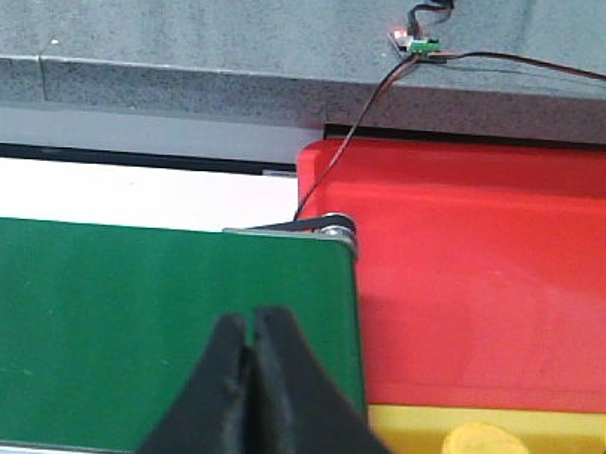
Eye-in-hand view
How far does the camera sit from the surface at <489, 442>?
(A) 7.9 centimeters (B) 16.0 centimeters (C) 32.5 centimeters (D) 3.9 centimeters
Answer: (C) 32.5 centimeters
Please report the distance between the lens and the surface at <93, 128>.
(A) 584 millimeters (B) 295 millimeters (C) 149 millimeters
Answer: (A) 584 millimeters
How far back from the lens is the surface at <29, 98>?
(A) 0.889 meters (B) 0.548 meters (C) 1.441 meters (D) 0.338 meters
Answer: (B) 0.548 meters
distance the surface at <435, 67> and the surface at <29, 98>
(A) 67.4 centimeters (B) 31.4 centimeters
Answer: (B) 31.4 centimeters
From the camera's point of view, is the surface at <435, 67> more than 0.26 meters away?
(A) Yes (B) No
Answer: (A) Yes
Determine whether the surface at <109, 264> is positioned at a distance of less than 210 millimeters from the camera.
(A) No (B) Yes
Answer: (A) No
